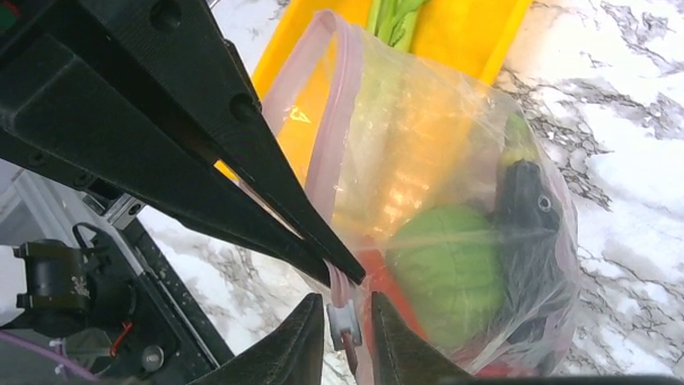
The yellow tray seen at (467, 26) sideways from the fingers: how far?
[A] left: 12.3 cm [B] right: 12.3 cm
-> [B]
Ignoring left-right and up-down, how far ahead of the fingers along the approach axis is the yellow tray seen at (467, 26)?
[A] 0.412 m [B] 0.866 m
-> [A]
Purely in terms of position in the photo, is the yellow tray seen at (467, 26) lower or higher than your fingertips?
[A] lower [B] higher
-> [B]
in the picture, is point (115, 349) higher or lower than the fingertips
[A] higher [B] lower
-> [B]
